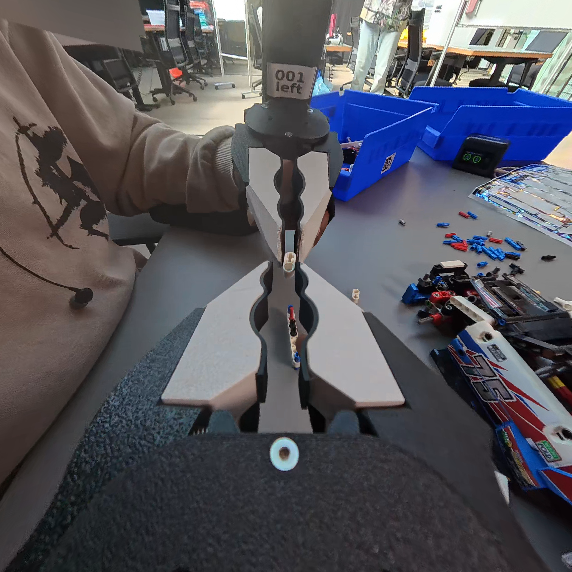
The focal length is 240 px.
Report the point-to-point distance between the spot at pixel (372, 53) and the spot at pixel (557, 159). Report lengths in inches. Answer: 91.1 in
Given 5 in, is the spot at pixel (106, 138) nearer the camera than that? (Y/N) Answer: N
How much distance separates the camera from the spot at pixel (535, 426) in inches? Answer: 5.8 in
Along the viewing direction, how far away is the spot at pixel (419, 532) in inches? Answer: 1.6 in
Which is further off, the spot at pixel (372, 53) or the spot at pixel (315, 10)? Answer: the spot at pixel (372, 53)
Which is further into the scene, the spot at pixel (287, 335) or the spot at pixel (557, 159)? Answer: the spot at pixel (557, 159)
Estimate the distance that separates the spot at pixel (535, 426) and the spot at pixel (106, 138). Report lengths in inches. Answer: 18.3 in
